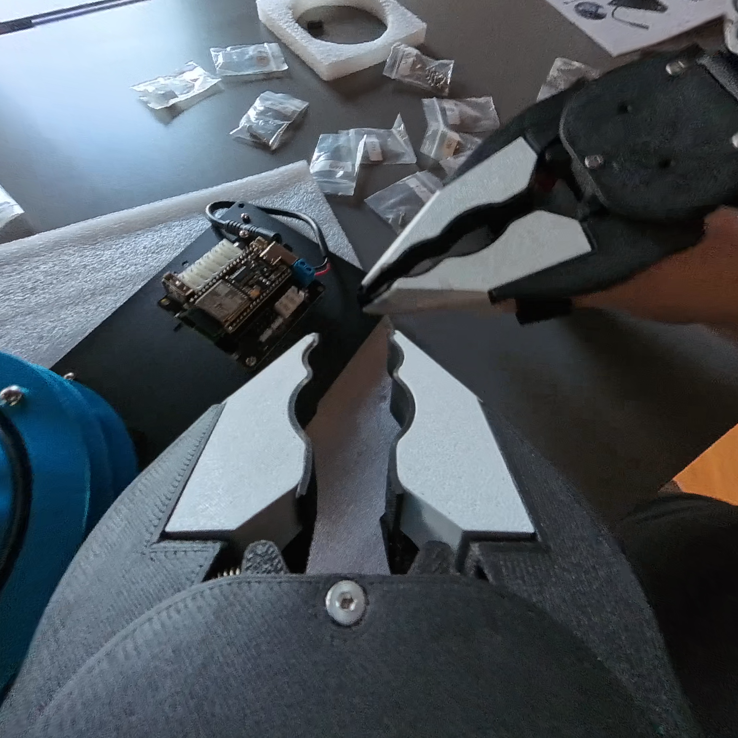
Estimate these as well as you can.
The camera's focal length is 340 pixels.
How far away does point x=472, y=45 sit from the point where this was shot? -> Roughly 33.6 cm from the viewpoint.
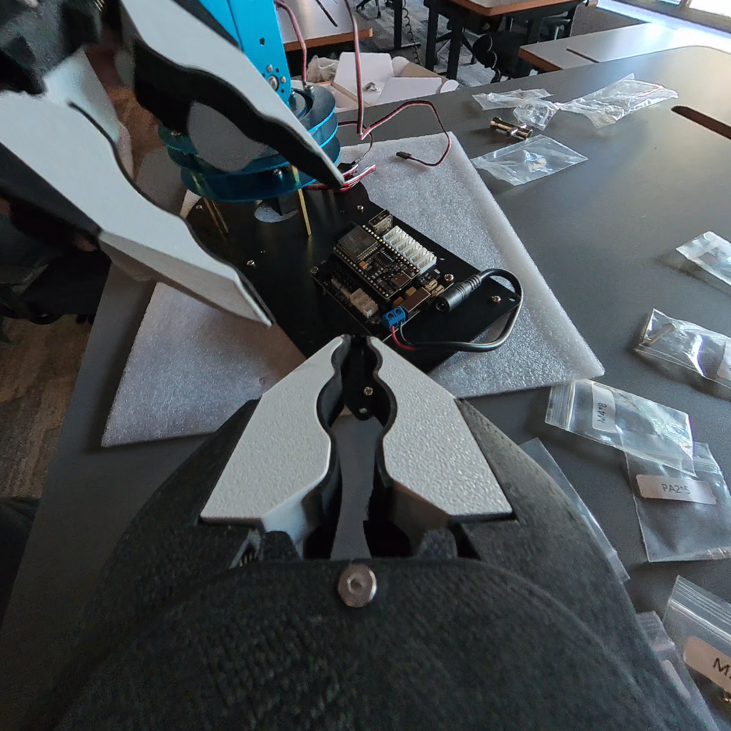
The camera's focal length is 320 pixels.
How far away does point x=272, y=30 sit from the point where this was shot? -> Roughly 17.7 cm from the viewpoint.
